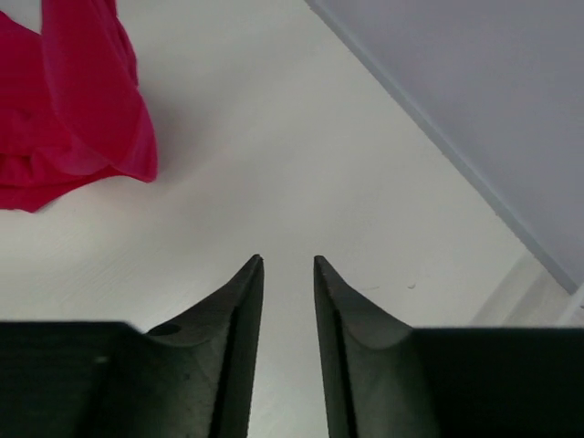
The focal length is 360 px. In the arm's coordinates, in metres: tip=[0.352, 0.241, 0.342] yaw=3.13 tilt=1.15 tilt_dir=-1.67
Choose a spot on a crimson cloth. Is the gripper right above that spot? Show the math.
Crimson cloth: at (76, 125)
Where the gripper would land: (237, 298)
Error right in the image ≈ -0.145 m
Error up in the image ≈ 0.122 m
Image right, in the arm's axes = (cos(yaw), sin(yaw)) = (cos(3.13), sin(3.13)) = (-1.000, 0.012)
Image up, in the arm's axes = (-sin(yaw), cos(yaw)) = (-0.012, -1.000)
Move = error right × image right + error up × image up = -0.145 × (-1.000, 0.012) + 0.122 × (-0.012, -1.000) = (0.144, -0.124) m
Goal = tip + move = (0.352, 0.241) + (0.144, -0.124) = (0.496, 0.117) m
Distance to move = √(0.144² + (-0.124)²) = 0.190 m
Lined up (within 0.02 m)? 0.190 ≥ 0.02, so no
